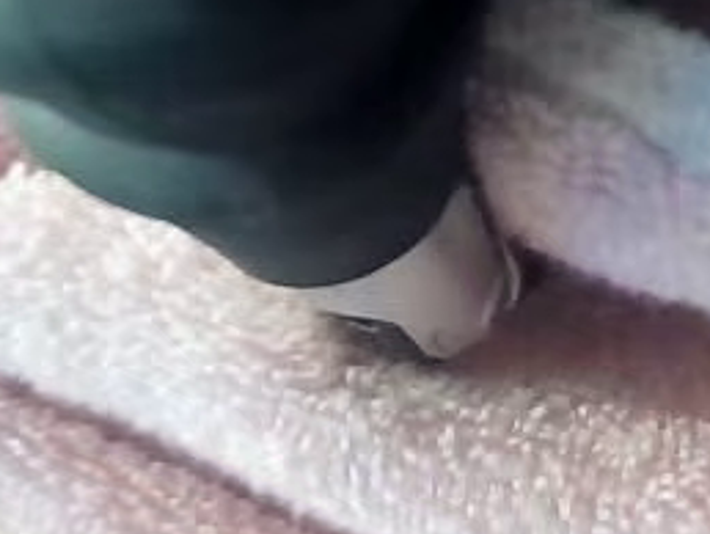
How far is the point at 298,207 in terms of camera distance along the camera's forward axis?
0.074 meters

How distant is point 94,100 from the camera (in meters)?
0.059

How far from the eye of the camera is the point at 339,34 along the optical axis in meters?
0.057

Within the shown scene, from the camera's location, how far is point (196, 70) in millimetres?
56

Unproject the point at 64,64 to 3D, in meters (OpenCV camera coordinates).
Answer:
(-0.017, -0.013, 0.056)

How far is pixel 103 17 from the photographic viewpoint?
5.3cm

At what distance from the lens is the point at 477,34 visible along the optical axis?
0.245ft

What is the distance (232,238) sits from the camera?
7.7 centimetres

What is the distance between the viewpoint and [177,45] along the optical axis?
55 millimetres

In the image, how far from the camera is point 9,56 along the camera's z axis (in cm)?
5.7
